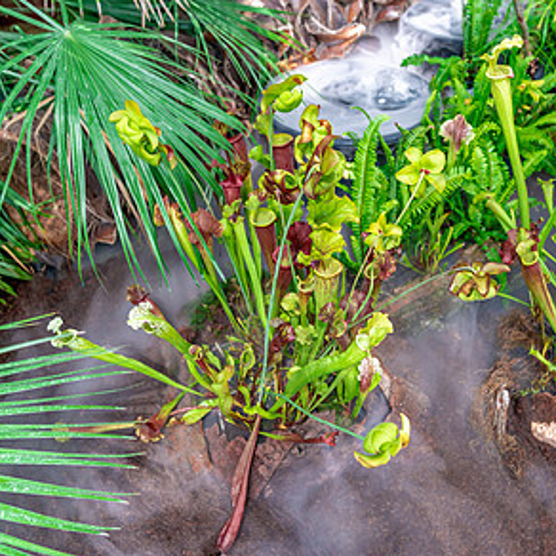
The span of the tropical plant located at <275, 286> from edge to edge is 397 millimeters.
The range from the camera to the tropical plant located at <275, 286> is 706 millimeters.
